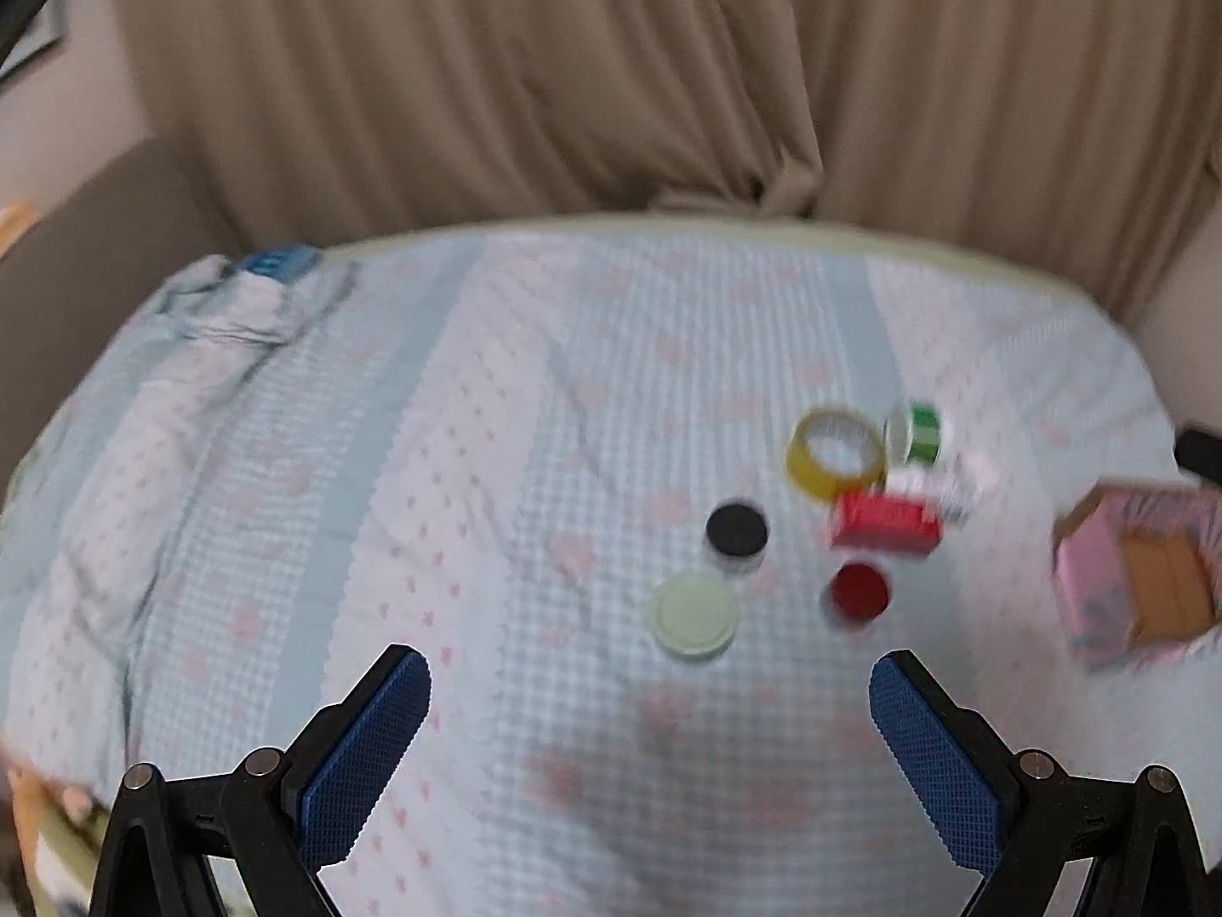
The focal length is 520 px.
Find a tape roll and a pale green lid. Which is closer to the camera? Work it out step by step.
Tape roll: at (824, 433), depth ≈ 53.5 cm
Pale green lid: at (692, 614), depth ≈ 41.9 cm
Compare the depths: 41.9 < 53.5
Closer to the camera: pale green lid
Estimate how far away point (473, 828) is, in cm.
33.0
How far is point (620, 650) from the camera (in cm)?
41.4
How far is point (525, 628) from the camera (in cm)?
42.2
